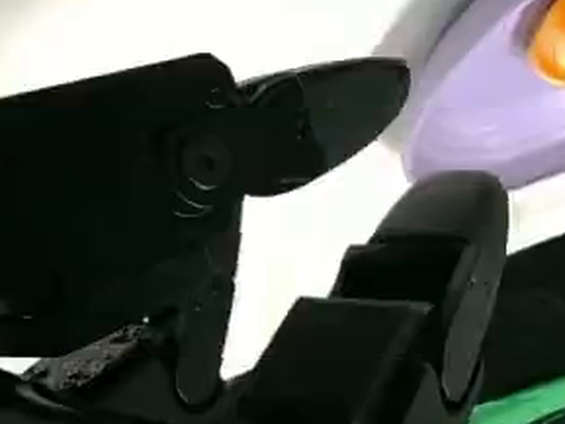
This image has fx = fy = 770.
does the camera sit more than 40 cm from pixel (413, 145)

No

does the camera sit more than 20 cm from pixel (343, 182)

Yes

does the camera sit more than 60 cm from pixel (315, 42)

No

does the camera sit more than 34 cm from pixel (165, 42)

No

